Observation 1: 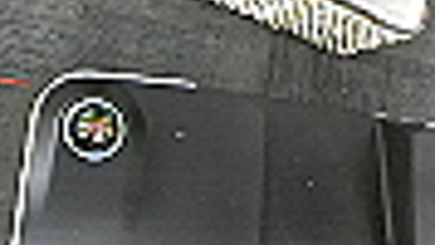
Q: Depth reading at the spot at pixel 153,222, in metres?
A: around 0.400 m
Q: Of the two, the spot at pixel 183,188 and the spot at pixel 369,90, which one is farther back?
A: the spot at pixel 369,90
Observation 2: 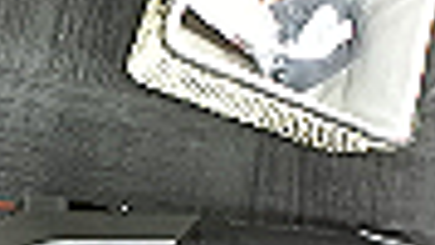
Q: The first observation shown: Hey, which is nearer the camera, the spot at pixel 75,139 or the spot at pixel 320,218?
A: the spot at pixel 75,139
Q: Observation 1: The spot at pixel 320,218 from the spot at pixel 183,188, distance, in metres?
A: around 0.174 m
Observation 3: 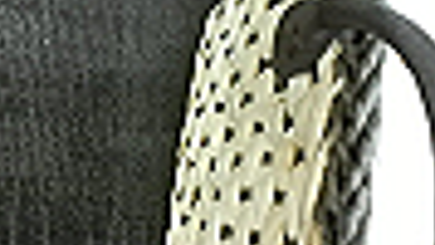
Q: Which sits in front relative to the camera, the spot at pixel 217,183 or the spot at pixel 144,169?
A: the spot at pixel 217,183
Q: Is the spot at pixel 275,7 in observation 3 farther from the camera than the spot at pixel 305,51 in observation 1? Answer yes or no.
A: no
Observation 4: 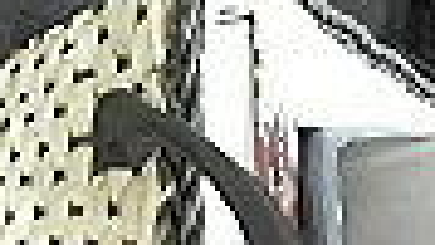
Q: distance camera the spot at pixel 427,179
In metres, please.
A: around 0.453 m
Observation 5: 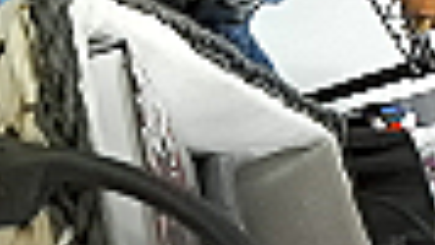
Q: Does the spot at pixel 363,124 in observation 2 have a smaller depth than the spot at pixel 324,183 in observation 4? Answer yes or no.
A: no
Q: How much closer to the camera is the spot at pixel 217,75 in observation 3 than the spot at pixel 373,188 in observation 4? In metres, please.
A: 0.222 m
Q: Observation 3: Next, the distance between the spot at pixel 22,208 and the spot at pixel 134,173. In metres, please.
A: around 0.070 m
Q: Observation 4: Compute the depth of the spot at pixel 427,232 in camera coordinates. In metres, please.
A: around 0.443 m
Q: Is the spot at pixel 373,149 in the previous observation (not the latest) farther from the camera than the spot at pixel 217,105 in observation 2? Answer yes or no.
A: no
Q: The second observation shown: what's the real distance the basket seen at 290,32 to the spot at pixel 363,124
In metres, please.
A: around 0.164 m
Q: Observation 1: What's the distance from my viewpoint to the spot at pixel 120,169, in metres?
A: around 0.393 m
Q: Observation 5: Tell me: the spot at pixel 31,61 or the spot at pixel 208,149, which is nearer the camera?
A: the spot at pixel 31,61
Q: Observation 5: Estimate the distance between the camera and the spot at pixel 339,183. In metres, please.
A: around 0.444 m
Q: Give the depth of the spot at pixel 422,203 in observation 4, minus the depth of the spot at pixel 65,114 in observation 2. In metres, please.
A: -0.170 m
